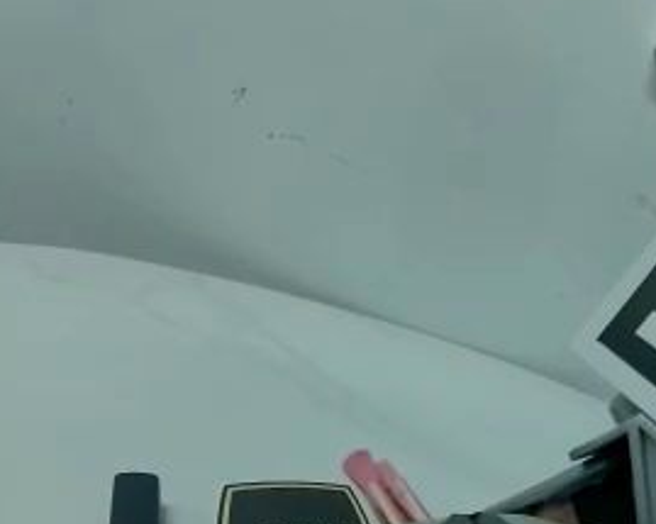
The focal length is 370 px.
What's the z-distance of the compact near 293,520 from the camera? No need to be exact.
The photo places the compact near 293,520 at a depth of 141 millimetres.
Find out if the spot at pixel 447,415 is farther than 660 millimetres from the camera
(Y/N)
N
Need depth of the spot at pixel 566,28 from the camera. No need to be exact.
The photo places the spot at pixel 566,28 at a depth of 403 millimetres.
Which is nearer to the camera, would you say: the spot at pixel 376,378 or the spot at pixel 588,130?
Comparing the spot at pixel 376,378 with the spot at pixel 588,130, the nearer to the camera is the spot at pixel 376,378.
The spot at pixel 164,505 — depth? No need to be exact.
The depth of the spot at pixel 164,505 is 157 millimetres.
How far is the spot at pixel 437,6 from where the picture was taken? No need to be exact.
From the lens, the spot at pixel 437,6 is about 428 millimetres away.
